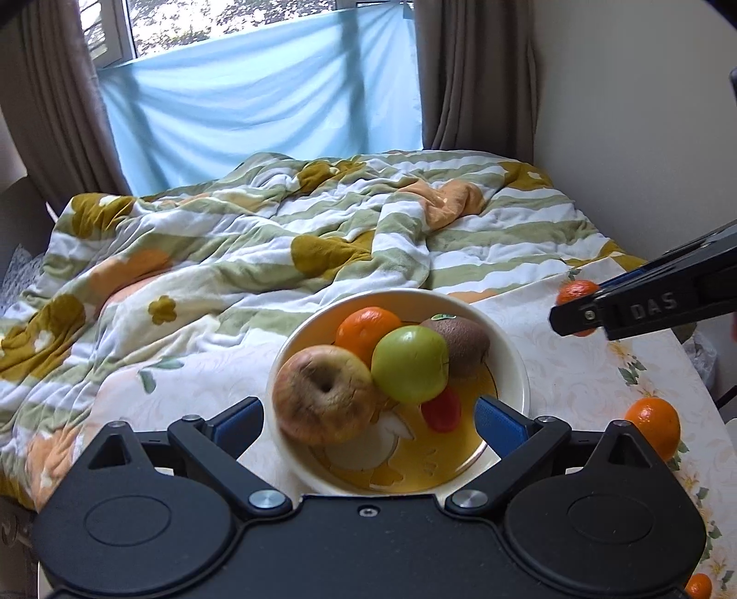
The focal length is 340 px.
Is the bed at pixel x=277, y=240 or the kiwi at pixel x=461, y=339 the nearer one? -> The kiwi.
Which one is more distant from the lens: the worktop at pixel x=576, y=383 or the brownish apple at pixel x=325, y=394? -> The worktop.
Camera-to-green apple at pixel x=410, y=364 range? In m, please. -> Approx. 0.214 meters.
